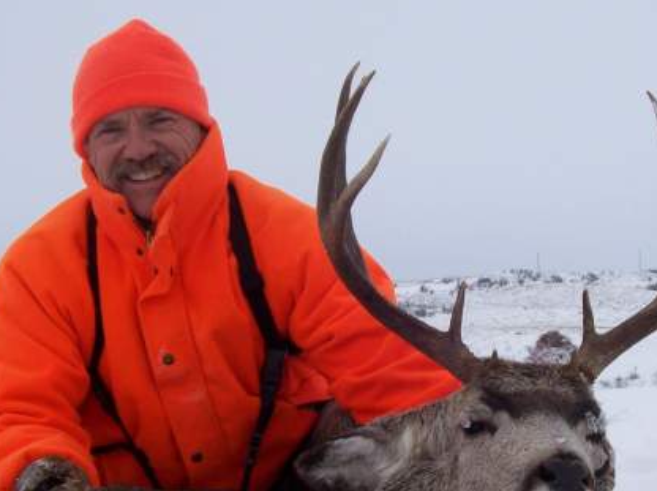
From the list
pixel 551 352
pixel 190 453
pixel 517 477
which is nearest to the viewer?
pixel 517 477

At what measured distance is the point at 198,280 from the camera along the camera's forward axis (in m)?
4.13

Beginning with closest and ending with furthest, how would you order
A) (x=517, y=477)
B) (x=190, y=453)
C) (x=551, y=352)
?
1. (x=517, y=477)
2. (x=551, y=352)
3. (x=190, y=453)

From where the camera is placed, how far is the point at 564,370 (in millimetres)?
3303

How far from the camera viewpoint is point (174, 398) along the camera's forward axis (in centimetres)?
406

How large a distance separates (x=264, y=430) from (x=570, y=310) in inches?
979

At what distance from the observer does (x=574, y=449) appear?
2.90 m

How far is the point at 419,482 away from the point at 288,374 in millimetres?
1175

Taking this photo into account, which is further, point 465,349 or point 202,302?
point 202,302

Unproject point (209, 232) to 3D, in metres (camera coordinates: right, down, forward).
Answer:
(-0.47, -0.05, 4.24)

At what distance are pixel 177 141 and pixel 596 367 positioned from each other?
6.59ft

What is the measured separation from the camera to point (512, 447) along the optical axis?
300cm

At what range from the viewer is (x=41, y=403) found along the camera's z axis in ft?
12.5

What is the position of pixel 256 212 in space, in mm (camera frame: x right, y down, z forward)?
(-291, -133, 4367)

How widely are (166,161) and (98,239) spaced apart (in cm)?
46

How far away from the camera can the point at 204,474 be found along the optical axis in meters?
4.23

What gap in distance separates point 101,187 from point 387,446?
5.04 ft

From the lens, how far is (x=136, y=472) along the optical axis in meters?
4.22

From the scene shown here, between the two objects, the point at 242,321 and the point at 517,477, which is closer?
the point at 517,477

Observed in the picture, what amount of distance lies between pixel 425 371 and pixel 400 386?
11 cm

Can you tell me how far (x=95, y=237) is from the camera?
164 inches

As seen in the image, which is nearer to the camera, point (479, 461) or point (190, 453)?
point (479, 461)

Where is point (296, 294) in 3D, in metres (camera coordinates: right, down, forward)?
(-0.13, 0.20, 4.25)
